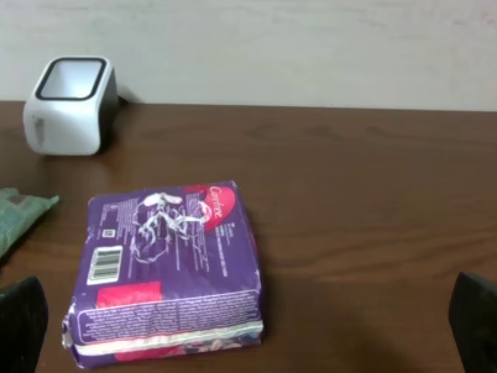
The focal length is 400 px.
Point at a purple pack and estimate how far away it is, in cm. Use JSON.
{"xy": [165, 303], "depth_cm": 22.1}
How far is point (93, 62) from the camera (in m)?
0.497
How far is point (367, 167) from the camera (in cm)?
45.6
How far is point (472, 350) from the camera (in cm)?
8.7
